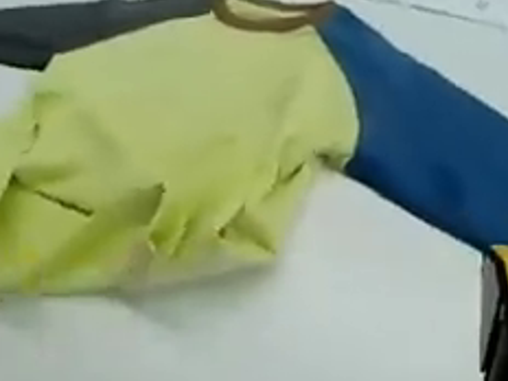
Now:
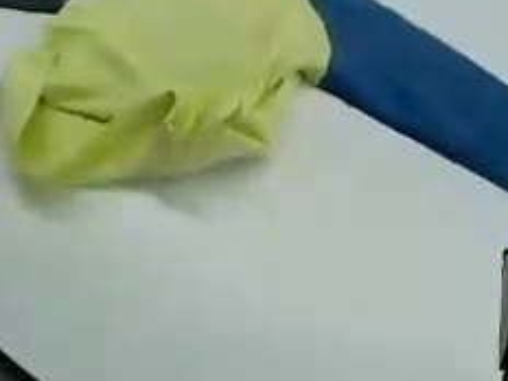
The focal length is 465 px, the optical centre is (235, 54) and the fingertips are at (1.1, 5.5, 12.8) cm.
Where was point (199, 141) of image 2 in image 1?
[189, 253]
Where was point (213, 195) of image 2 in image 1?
[212, 310]
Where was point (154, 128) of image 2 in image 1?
[138, 231]
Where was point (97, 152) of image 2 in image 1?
[75, 251]
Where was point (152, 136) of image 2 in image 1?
[135, 242]
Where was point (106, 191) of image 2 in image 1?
[84, 302]
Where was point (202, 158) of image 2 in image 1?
[196, 271]
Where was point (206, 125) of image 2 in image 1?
[199, 235]
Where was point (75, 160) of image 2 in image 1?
[50, 261]
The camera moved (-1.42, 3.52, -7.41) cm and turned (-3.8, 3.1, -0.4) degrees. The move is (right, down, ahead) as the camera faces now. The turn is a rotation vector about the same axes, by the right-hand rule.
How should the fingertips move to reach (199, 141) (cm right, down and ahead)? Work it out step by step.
In image 1: (189, 253)
Lens distortion: too large to triangulate
Depth: about 33.0 cm
Right of the camera = (x - centre x) * depth / focal length = (199 - 235) * 33.0 / 465 = -2.6 cm
Down from the camera = (y - centre y) * depth / focal length = (141 - 54) * 33.0 / 465 = 6.2 cm
From the fingertips = (right, down, depth) - fingertips = (-2.6, 6.2, 33.0) - (1.1, 5.5, 12.8) = (-3.7, 0.7, 20.2) cm
Would closing now pinch that exact spot? no
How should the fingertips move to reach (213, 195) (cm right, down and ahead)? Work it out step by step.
In image 1: (212, 310)
Lens distortion: too large to triangulate
Depth: about 32.9 cm
Right of the camera: about -1.6 cm
Down from the camera: about 10.4 cm
From the fingertips = (right, down, depth) - fingertips = (-1.6, 10.4, 32.9) - (1.1, 5.5, 12.8) = (-2.7, 4.9, 20.1) cm
Would closing now pinch that exact spot? no
